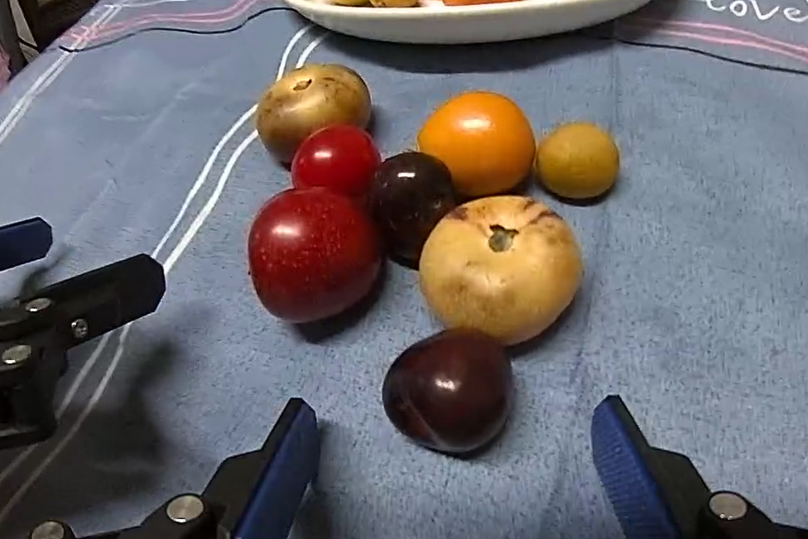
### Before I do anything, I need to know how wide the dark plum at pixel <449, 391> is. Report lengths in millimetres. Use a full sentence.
Width-wise, the dark plum at pixel <449, 391> comes in at 29 mm.

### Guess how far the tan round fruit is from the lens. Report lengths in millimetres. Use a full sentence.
The photo places the tan round fruit at a depth of 119 mm.

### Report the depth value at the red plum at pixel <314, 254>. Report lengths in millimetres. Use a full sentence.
In this image, the depth of the red plum at pixel <314, 254> is roughly 125 mm.

